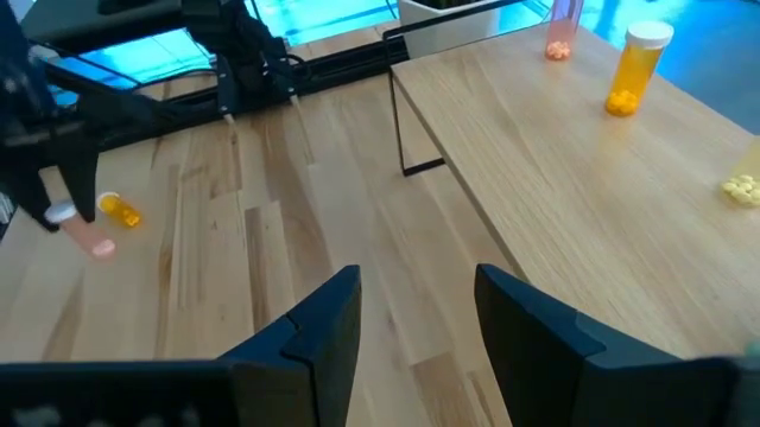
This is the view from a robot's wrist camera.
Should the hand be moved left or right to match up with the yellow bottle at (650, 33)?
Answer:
right
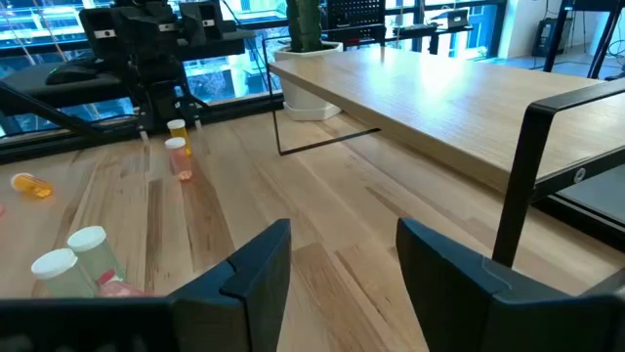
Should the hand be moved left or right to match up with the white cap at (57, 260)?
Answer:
left
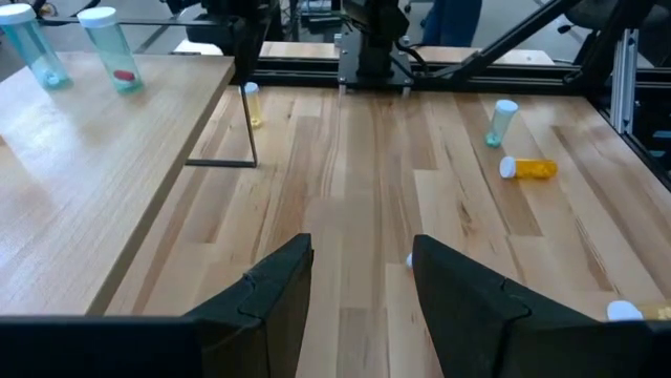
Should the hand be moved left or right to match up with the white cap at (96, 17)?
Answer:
left
